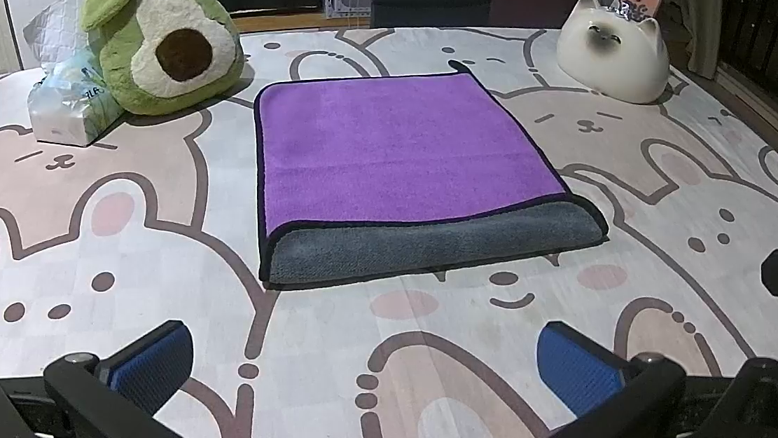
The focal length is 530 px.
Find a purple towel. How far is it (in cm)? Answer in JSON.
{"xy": [364, 155], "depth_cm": 52.0}
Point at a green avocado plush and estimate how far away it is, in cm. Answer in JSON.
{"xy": [169, 51], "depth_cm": 54.7}
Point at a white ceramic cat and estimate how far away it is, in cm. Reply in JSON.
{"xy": [620, 57], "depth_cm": 62.8}
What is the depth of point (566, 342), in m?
0.127
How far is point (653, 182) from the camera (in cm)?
51.3
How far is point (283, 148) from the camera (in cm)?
52.7
